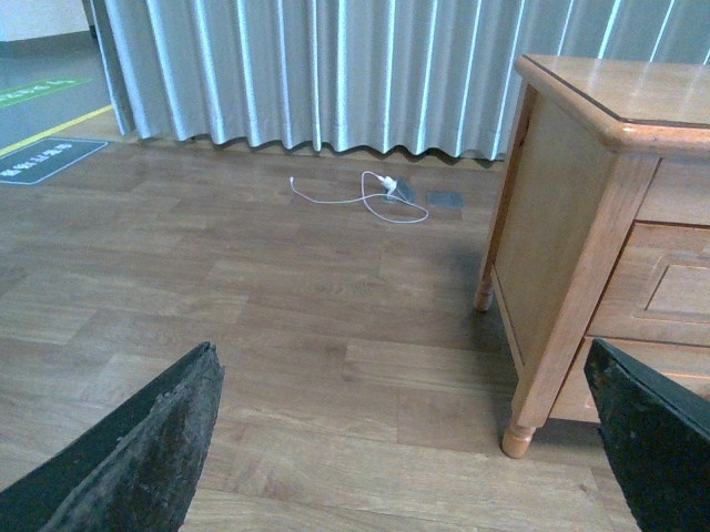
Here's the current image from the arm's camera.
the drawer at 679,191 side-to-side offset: 11.5 in to the right.
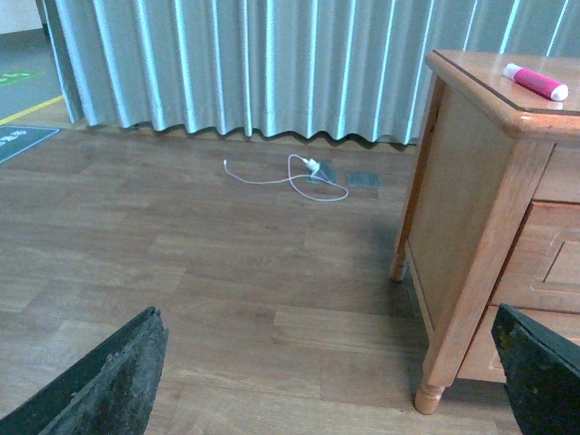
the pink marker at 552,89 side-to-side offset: 10.4 in to the right.
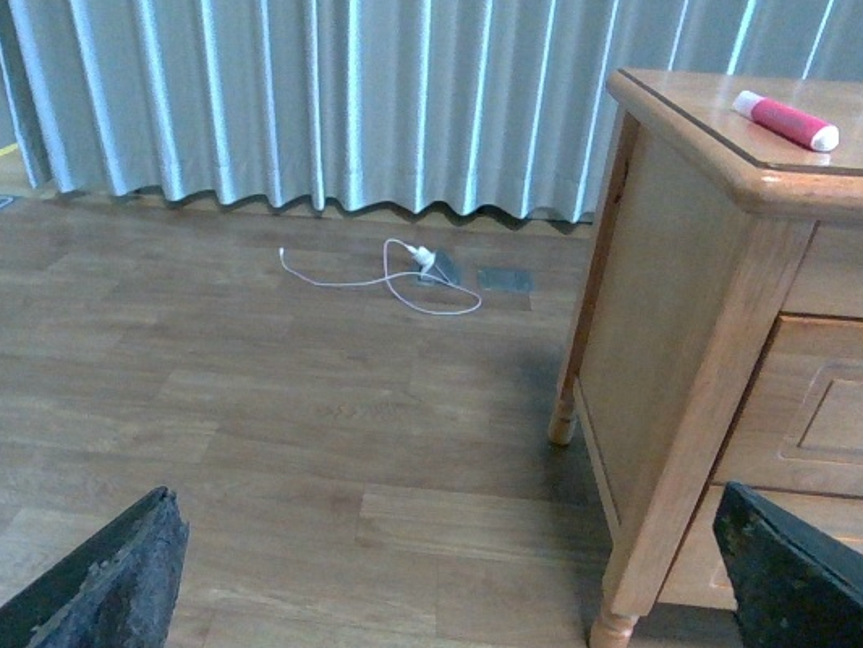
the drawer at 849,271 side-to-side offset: 11.5 in to the right.
